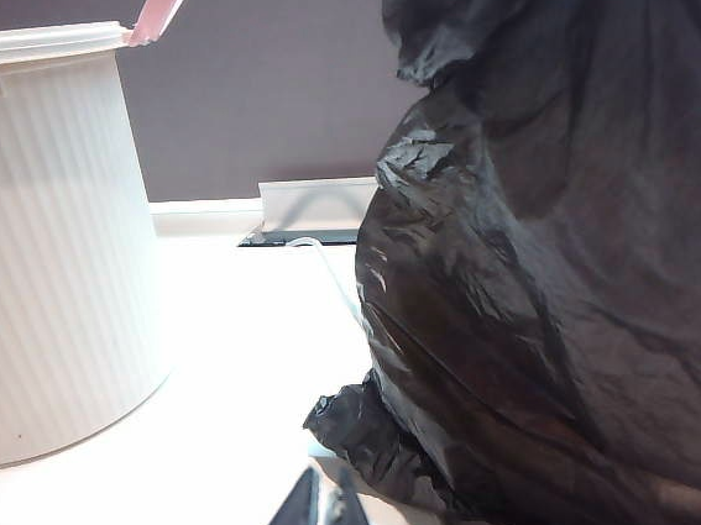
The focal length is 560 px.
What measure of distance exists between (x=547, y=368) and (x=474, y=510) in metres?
0.10

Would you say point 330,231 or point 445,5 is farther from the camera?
point 330,231

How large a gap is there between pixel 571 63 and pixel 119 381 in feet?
1.23

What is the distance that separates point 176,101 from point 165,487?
57.7 centimetres

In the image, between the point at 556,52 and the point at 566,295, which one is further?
the point at 566,295

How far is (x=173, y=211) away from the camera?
34.00 inches

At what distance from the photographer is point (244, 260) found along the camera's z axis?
668mm

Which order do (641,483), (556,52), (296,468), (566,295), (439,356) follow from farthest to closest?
(296,468), (439,356), (641,483), (566,295), (556,52)

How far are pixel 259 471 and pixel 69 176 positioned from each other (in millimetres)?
211

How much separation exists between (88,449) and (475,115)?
0.36 metres

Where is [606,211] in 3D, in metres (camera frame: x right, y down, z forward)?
(0.061, -0.012, 0.132)

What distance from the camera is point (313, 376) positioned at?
431mm

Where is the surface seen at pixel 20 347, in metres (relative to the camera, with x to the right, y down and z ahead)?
(-0.202, 0.052, 0.356)

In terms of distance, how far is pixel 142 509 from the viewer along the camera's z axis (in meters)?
0.33

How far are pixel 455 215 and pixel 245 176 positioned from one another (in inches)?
25.35

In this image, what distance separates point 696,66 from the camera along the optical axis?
0.341 ft

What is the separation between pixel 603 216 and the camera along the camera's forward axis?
0.13 meters

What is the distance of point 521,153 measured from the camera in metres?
0.14

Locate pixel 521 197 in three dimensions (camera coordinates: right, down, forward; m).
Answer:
(0.045, -0.017, 0.148)

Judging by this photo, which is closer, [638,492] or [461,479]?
[638,492]

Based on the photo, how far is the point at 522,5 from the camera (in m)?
0.13

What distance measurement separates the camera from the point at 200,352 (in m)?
0.49

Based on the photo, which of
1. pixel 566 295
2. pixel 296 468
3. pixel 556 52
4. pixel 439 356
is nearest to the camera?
pixel 556 52
